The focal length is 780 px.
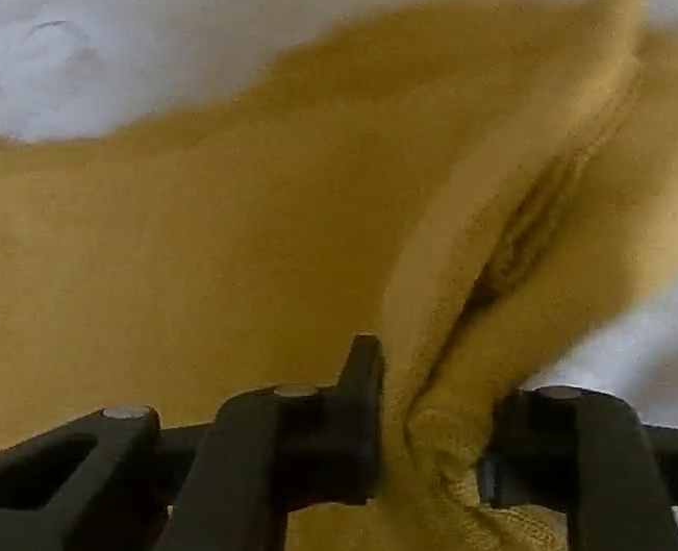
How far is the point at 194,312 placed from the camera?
0.699ft

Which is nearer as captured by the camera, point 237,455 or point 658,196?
point 237,455

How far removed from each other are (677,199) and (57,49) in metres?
0.298

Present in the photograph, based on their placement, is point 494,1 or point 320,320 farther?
point 494,1

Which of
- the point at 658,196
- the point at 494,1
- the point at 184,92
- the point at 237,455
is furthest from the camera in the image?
the point at 184,92

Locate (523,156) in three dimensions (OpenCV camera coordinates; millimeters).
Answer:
(37, -24, 149)

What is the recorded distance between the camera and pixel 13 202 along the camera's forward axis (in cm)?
29.1

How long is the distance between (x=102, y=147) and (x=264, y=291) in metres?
0.117

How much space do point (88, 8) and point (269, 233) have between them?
0.668 ft

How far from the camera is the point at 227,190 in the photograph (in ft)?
0.769

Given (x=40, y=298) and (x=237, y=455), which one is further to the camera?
(x=40, y=298)

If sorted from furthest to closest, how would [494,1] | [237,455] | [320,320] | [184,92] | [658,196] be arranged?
[184,92], [494,1], [320,320], [658,196], [237,455]

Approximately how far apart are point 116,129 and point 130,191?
0.128 ft

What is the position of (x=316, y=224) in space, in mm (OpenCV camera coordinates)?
(-6, -14, 205)

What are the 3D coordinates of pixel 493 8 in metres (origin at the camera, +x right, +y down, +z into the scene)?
(0.046, -0.081, 0.220)

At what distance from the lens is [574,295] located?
0.451 feet

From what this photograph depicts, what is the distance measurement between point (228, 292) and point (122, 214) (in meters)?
0.068

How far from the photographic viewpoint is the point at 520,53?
0.671 ft

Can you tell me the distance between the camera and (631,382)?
0.469 ft

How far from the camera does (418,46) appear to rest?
22.5 centimetres

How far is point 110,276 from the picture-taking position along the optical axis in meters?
0.242

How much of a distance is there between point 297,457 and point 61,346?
0.164 metres

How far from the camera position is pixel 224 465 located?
0.084m
